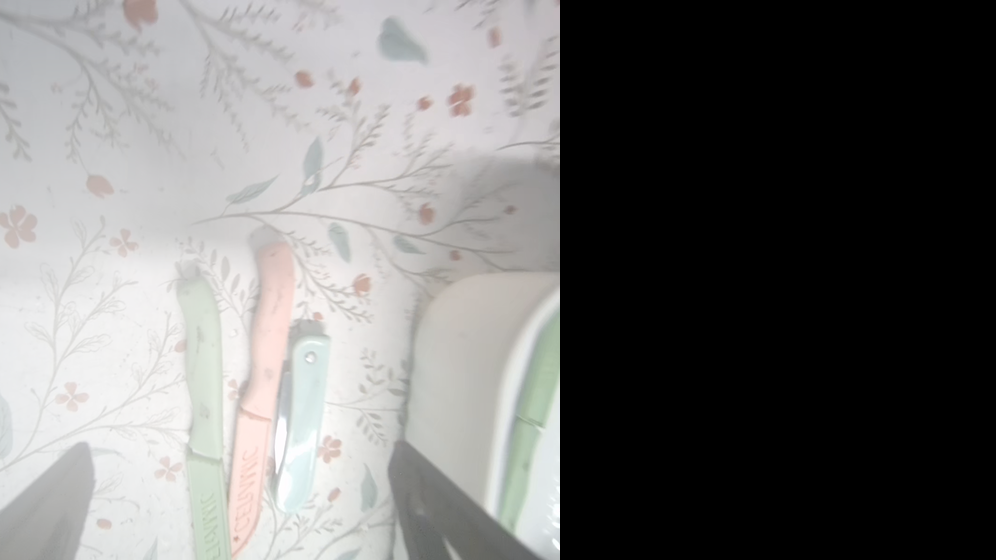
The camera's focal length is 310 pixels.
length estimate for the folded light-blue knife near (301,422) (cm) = 10
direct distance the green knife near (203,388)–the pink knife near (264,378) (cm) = 3
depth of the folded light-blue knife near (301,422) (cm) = 17
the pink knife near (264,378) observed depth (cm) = 16
